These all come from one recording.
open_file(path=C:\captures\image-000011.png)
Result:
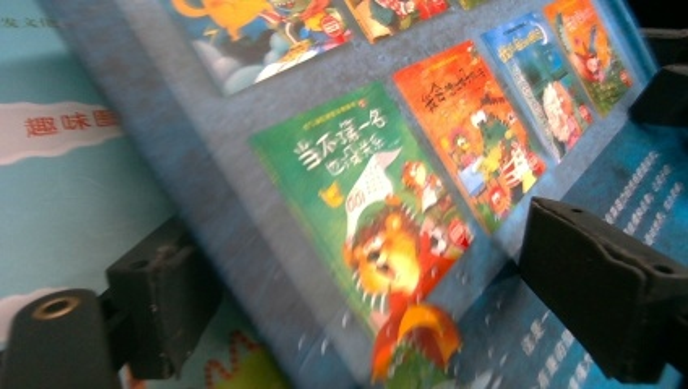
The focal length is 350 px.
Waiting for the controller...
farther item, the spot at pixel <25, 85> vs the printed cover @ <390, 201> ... the spot at pixel <25, 85>
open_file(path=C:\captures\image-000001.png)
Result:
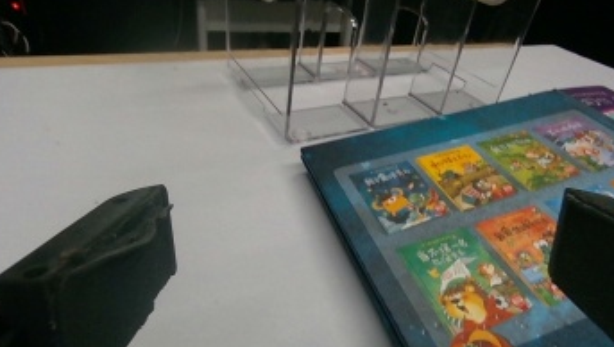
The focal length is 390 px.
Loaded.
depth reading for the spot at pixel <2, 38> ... 1211 mm
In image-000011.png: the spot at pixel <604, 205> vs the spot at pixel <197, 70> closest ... the spot at pixel <197, 70>
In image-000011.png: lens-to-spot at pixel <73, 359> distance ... 47 mm
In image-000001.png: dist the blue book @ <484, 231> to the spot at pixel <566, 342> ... 63 mm
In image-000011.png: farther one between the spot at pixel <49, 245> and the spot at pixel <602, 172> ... the spot at pixel <602, 172>
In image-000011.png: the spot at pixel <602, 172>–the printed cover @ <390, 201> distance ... 98 mm
